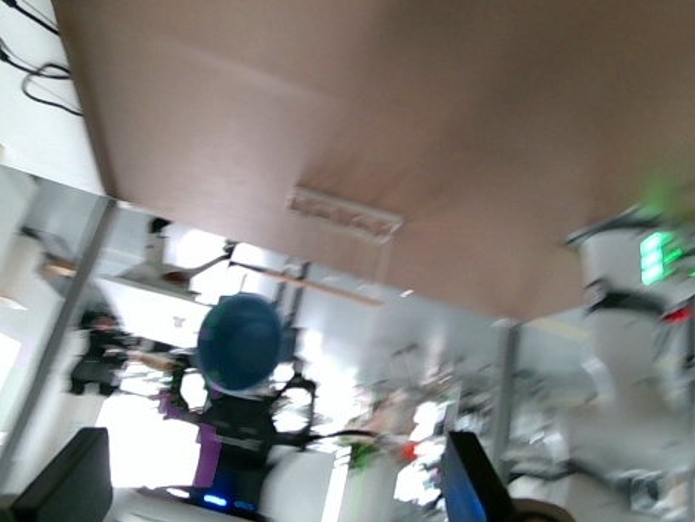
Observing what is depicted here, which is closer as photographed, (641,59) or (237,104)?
(641,59)

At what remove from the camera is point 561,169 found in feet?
2.85

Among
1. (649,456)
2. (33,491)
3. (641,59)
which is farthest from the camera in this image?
(649,456)

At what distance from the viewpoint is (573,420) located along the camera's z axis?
3.168 ft

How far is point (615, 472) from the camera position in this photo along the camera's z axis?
0.90 meters

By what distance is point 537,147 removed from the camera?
82.8 centimetres

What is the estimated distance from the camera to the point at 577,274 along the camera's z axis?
1.24 metres

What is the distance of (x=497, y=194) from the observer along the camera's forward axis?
3.242 ft

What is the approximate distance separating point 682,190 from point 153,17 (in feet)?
2.60

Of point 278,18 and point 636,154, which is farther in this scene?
point 636,154

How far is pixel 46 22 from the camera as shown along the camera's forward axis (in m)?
0.81

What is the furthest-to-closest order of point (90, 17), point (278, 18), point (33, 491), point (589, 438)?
point (589, 438)
point (90, 17)
point (278, 18)
point (33, 491)

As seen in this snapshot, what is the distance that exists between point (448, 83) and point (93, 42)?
1.741 feet

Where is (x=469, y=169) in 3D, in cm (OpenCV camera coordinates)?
(19.8, -15.0, 93.4)

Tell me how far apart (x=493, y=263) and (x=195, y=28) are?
2.706 feet

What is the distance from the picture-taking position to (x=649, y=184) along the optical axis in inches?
33.66

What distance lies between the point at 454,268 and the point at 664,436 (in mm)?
613

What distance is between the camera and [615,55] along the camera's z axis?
63.1 cm

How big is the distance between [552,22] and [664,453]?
0.62 metres

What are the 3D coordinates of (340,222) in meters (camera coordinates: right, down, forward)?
(-0.015, -0.085, 1.259)

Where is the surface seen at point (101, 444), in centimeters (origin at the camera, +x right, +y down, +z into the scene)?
(-6.1, 4.6, 14.2)

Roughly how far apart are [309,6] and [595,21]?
31.5 cm

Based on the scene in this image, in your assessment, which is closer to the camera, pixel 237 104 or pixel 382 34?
pixel 382 34
